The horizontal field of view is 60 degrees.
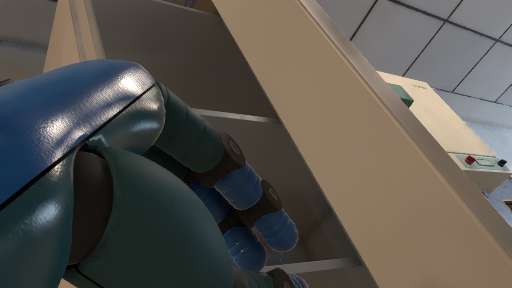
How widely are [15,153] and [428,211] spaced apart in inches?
6.53

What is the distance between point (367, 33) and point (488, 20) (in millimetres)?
915

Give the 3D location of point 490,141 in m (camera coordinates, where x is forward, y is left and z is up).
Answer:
(3.550, -1.878, 0.020)

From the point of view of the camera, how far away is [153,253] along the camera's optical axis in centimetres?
8.6

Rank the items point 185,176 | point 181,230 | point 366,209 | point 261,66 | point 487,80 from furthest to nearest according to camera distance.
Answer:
point 487,80 → point 261,66 → point 366,209 → point 185,176 → point 181,230

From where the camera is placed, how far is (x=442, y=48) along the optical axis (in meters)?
2.86

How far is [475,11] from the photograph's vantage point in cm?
271.2

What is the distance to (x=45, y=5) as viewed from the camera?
68.89 inches

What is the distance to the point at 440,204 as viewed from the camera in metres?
0.18

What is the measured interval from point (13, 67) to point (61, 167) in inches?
74.23

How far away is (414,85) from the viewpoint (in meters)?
2.04

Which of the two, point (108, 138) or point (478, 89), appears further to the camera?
point (478, 89)

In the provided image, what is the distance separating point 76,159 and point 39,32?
1.99 metres

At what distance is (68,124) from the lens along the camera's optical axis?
0.277ft

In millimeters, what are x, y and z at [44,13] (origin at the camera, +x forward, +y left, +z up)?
(1771, 845, 521)

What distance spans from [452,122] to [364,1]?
83.1 cm

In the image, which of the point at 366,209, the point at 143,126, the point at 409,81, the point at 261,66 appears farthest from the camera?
the point at 409,81

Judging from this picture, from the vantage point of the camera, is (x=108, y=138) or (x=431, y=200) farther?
(x=431, y=200)

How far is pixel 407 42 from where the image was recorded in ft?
8.83

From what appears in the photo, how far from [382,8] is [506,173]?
1117mm

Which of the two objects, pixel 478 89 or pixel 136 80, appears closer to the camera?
pixel 136 80

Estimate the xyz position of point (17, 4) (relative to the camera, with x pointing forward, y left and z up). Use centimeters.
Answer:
(170.9, 92.0, 53.8)

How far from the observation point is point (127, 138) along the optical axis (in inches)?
4.15
